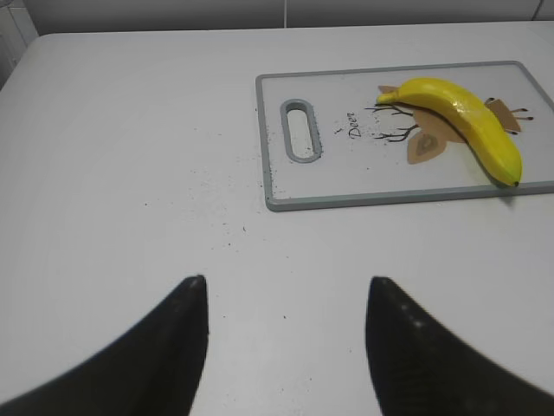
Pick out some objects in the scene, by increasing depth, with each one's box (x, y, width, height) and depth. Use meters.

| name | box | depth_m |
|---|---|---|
| yellow banana | [377, 78, 145, 108] | 0.456 |
| white cutting board | [256, 62, 298, 149] | 0.462 |

